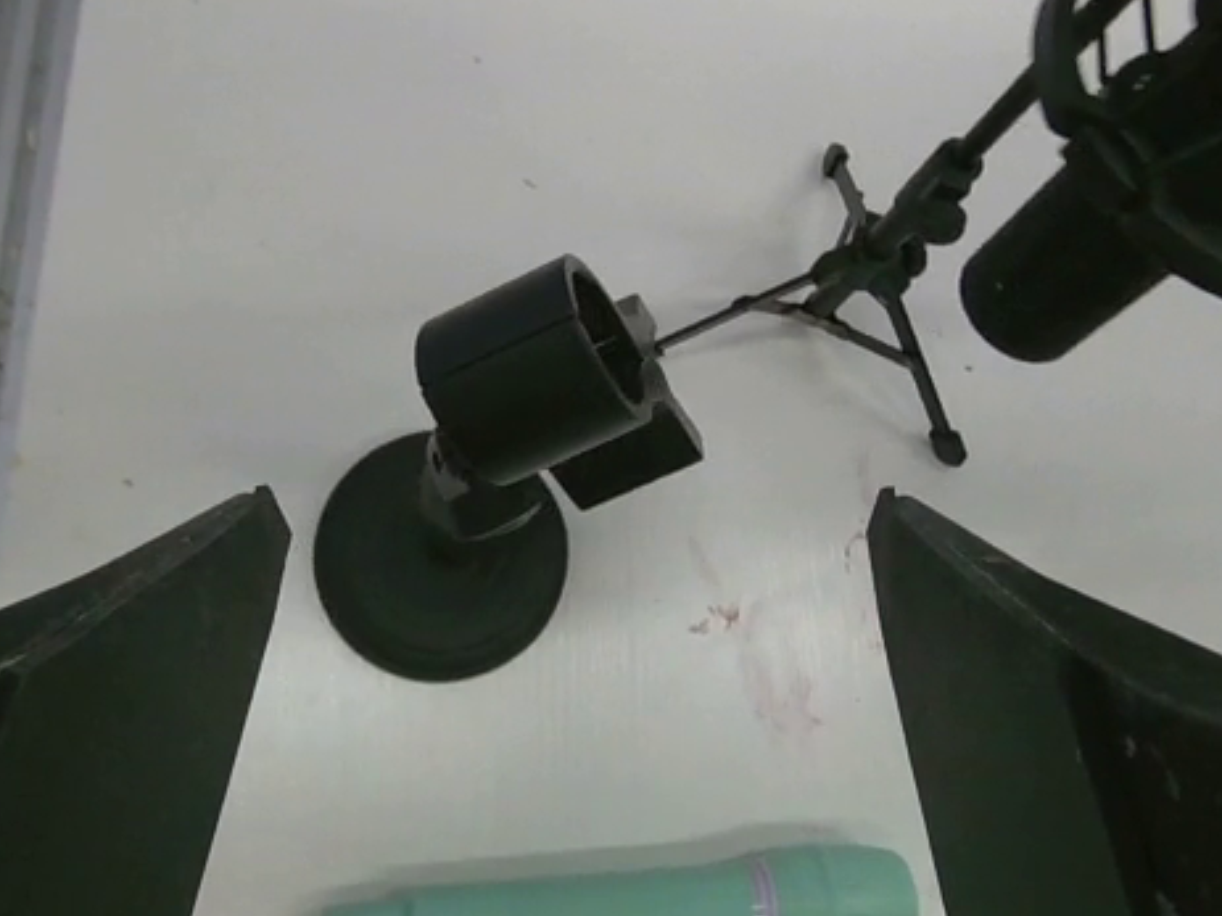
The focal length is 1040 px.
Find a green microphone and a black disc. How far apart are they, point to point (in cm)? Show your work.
Green microphone: at (814, 904), depth ≈ 40.3 cm
Black disc: at (420, 613), depth ≈ 43.5 cm
Gap in the image plane ≈ 19.3 cm
Depth gap = 43.5 - 40.3 = 3.2 cm
Distance = √(gap in the image plane² + depth gap²) = √(19.3² + 3.2²) = 19.6 cm
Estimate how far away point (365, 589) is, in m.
0.432
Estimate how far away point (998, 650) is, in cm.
10.1
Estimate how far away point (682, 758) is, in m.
0.451
